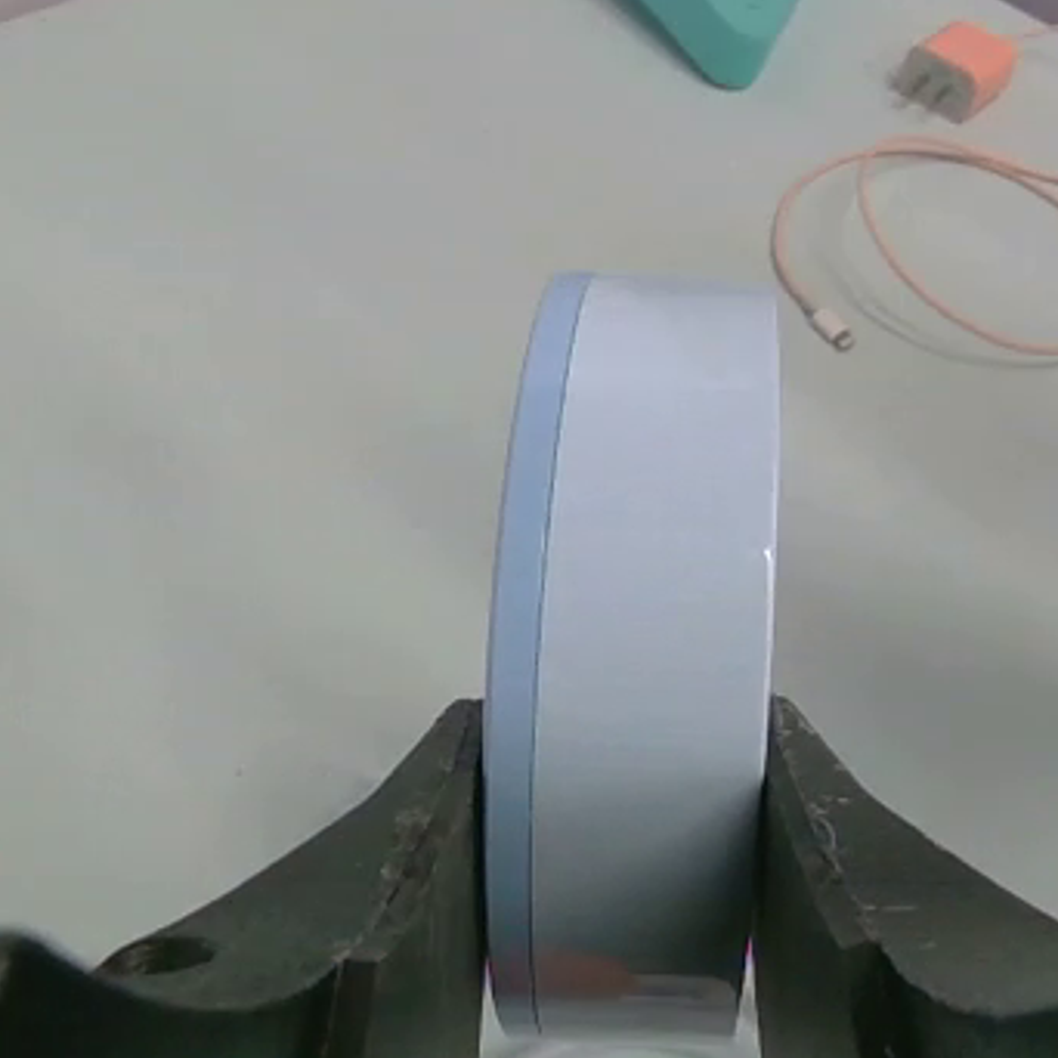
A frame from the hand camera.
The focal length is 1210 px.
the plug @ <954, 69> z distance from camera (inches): 23.7
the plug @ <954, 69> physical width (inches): 2.0
